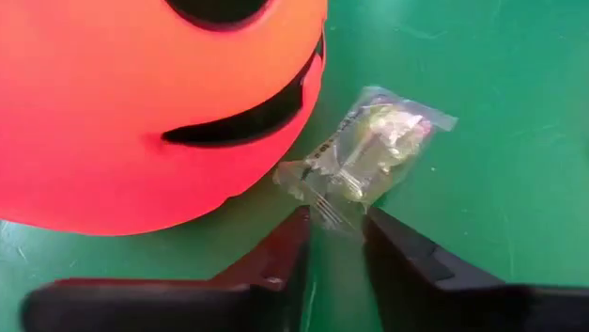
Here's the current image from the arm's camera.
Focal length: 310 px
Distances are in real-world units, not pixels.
Prompt: How far is the spot at (438,150) away from the spot at (346,124)? Tell me briefly.
Response: Just about 3.8 centimetres.

Prompt: How far is the spot at (195,250) away from the spot at (437,38)? Tell me briefly.
Response: Just about 14.8 centimetres.

Prompt: How far is the spot at (203,128) away from the spot at (165,53)? Tell me briefly.
Response: Just about 2.1 centimetres.

Prompt: Quick one: the spot at (195,250) or the spot at (203,128), which is farther out from the camera? Tell me briefly.
Response: The spot at (195,250), by depth.

Prompt: Which of the spot at (438,150) and the spot at (437,38) is at the front, depth-wise? Tell me briefly.
Response: It's the spot at (438,150).

Prompt: please estimate depth for the spot at (165,53)
Tell me briefly.
Response: I'd estimate 5.6 centimetres.

